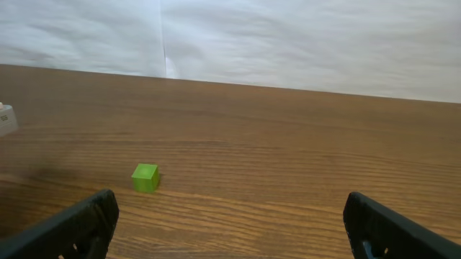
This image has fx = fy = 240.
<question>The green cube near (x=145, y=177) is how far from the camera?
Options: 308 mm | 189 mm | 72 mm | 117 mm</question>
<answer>308 mm</answer>
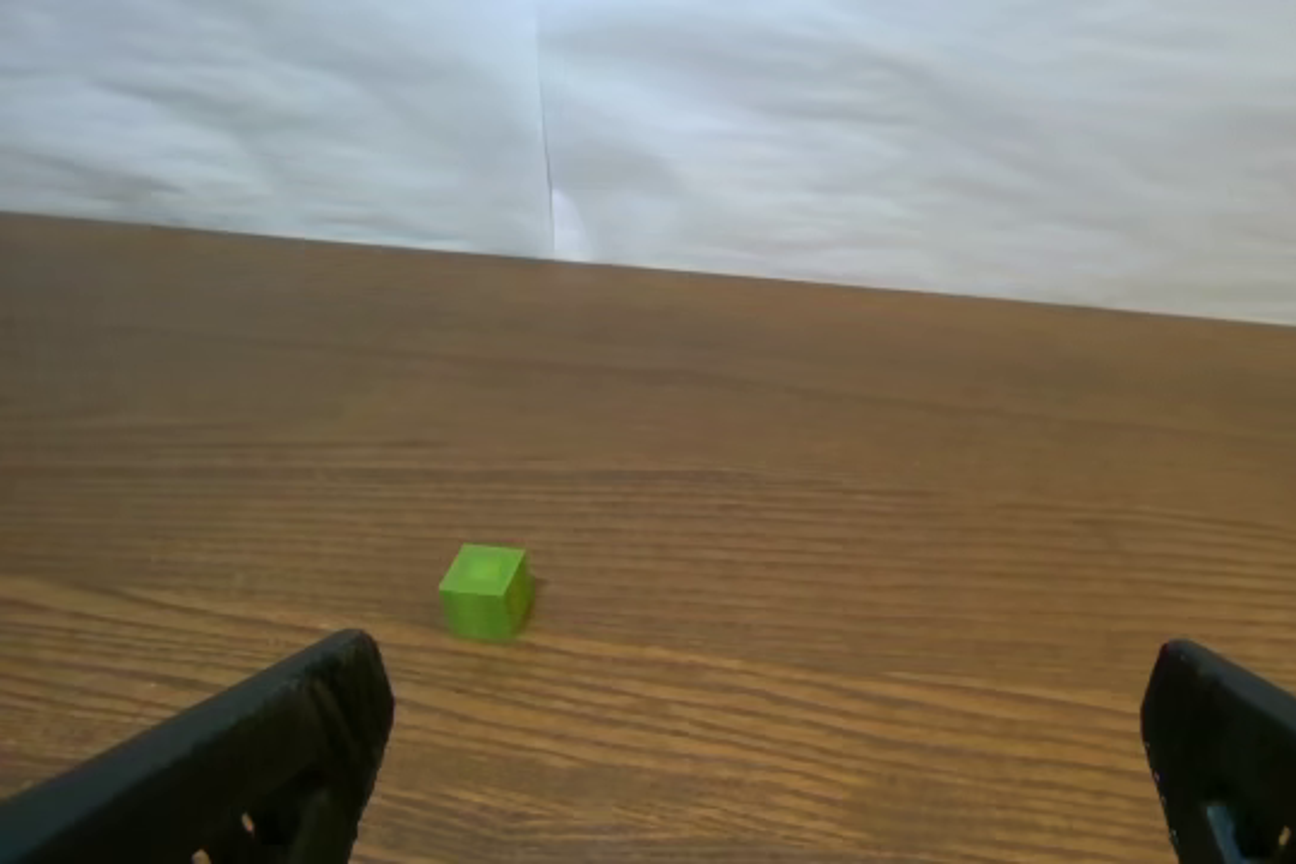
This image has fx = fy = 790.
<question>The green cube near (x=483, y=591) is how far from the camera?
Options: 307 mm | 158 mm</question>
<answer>307 mm</answer>
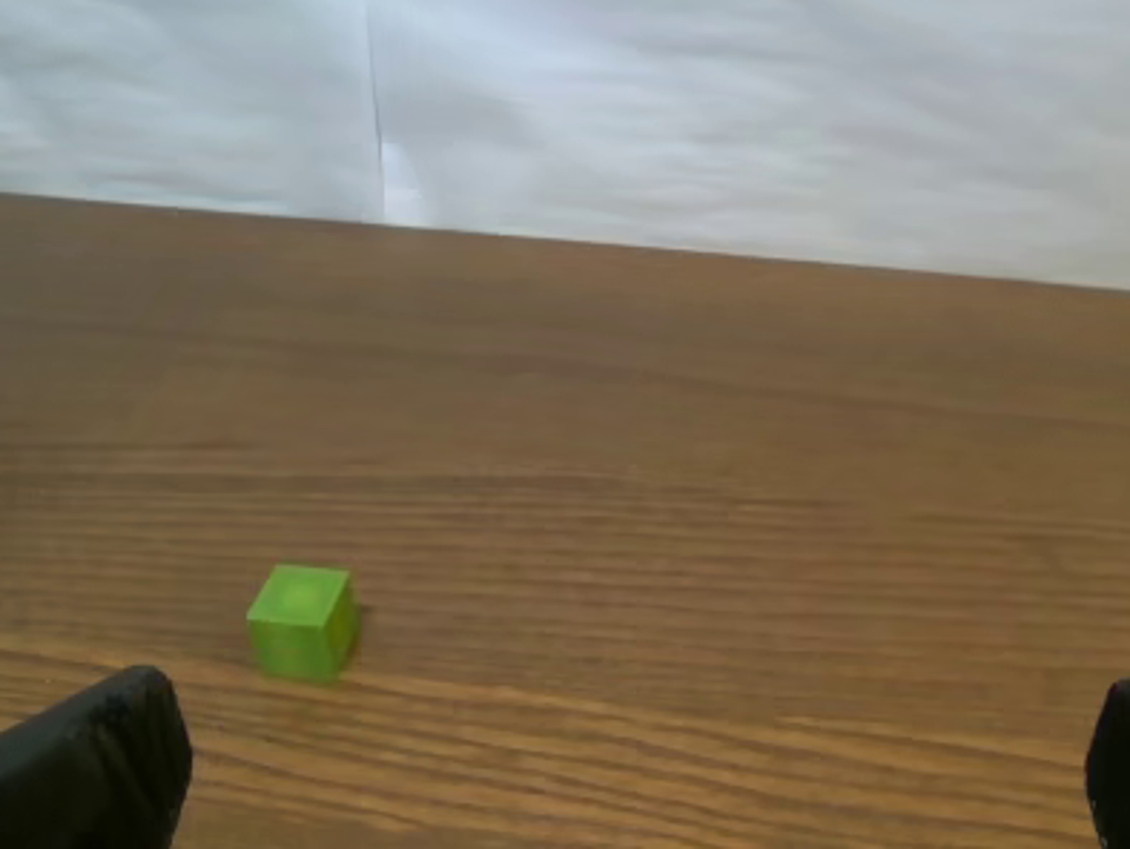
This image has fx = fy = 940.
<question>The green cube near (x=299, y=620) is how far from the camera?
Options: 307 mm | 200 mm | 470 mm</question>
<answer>307 mm</answer>
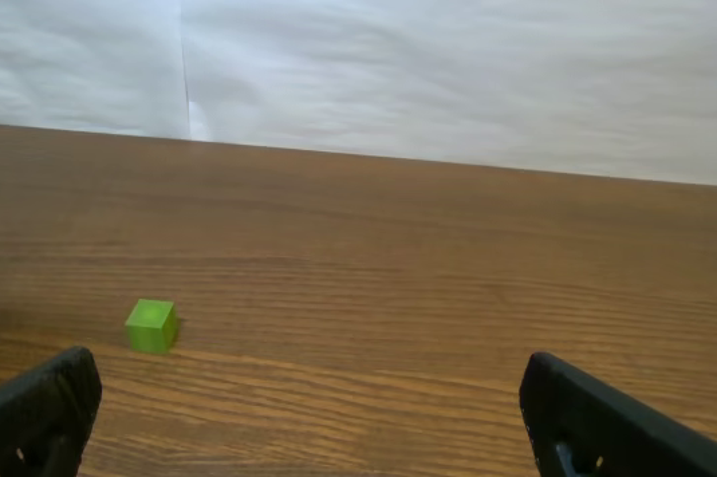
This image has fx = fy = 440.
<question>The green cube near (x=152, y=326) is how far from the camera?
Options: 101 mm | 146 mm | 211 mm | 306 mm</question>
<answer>306 mm</answer>
